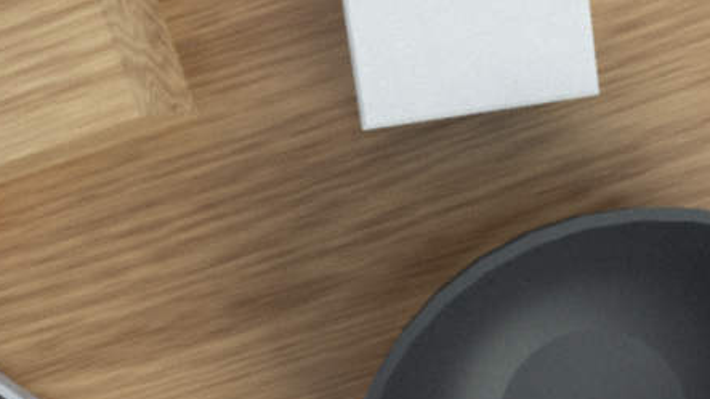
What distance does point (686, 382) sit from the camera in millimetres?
236

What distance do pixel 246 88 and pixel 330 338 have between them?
0.080 m

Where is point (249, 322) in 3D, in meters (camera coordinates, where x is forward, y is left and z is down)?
(0.247, 0.033, 0.038)

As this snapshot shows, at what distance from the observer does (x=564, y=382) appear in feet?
0.784

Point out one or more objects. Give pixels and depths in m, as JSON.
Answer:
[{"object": "block", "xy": [18, 63], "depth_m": 0.189}, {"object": "bowl", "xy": [638, 378], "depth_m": 0.237}]

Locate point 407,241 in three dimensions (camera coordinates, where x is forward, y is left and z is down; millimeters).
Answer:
(241, -16, 13)

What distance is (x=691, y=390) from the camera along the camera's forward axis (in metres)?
0.236

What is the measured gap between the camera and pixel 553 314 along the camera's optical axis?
0.772 ft

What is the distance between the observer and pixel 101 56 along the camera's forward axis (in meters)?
0.188

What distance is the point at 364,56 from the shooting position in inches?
8.00

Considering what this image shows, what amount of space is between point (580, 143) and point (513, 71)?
46 mm

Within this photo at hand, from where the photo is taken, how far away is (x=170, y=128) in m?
0.242

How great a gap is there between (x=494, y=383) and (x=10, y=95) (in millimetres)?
154

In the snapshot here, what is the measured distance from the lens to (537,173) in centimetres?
23.7
